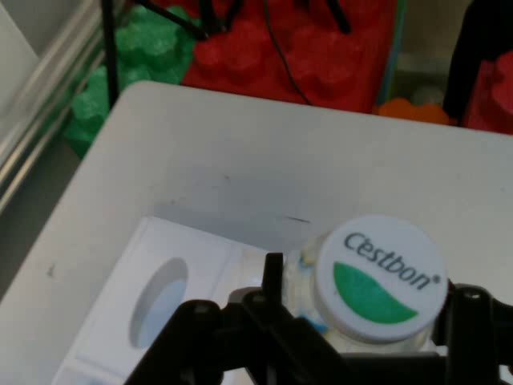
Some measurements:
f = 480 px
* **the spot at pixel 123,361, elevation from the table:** 7.9 centimetres.
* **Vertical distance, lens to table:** 48.5 centimetres.
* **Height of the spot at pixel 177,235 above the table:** 8.0 centimetres.
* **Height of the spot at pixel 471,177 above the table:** 0.0 centimetres.
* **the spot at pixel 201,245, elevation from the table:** 7.9 centimetres.
